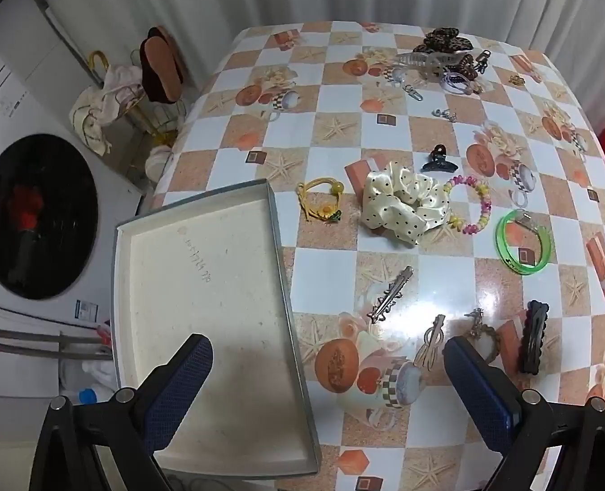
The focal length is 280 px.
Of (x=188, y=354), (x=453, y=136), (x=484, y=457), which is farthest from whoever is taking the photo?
(x=453, y=136)

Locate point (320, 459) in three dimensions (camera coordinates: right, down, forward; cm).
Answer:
(1.2, 20.4, 20.7)

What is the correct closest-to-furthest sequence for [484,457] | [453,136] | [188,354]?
[188,354]
[484,457]
[453,136]

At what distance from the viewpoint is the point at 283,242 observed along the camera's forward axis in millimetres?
295

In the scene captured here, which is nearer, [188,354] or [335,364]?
[188,354]

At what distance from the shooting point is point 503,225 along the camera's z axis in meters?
0.257

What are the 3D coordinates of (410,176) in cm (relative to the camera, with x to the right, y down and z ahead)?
(11.0, -7.2, 26.5)

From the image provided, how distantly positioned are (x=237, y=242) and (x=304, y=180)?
0.340 feet

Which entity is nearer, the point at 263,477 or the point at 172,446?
the point at 263,477

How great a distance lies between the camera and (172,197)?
0.339 meters

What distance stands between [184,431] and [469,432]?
0.995 ft

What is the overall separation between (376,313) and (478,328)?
0.360ft

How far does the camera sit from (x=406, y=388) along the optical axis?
22.5cm

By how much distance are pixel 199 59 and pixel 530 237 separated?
3.180 ft

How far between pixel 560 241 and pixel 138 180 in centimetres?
145.0

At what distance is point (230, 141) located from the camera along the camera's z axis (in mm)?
357

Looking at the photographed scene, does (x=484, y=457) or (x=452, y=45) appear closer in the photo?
(x=484, y=457)

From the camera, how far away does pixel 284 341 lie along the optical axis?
25.7cm

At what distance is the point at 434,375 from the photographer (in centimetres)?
22.3

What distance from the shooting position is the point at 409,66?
1.198 ft

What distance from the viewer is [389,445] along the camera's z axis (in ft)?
0.676

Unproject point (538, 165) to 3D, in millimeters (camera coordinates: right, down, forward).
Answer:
(330, -120, 273)

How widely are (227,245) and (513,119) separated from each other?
0.452 metres
